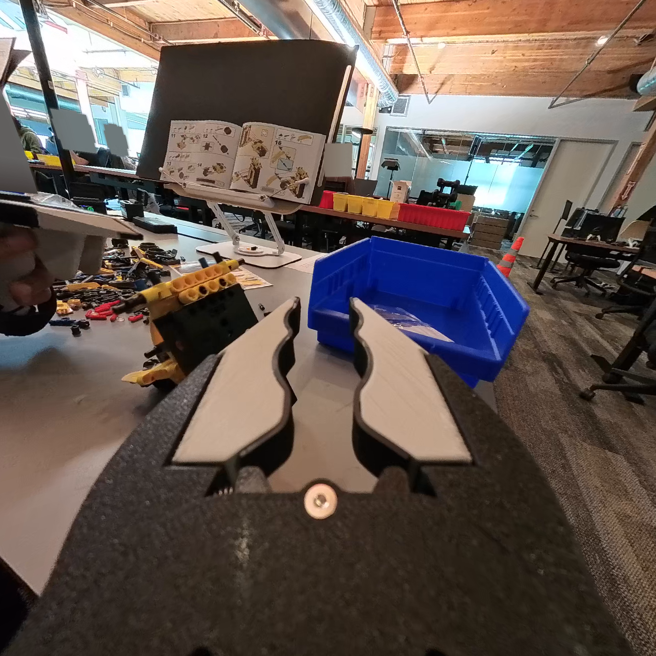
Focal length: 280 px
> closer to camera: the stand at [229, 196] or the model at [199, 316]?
The model, it seems.
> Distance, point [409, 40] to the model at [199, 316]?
5963 mm
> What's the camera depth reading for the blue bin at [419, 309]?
About 501 mm.
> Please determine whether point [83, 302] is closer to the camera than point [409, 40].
Yes.
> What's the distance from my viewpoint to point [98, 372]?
Somewhere near 253 mm.
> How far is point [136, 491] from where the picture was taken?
Somewhere near 57 mm.
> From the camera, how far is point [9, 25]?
It's about 4272 mm away.
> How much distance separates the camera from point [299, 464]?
Close to 196 mm.
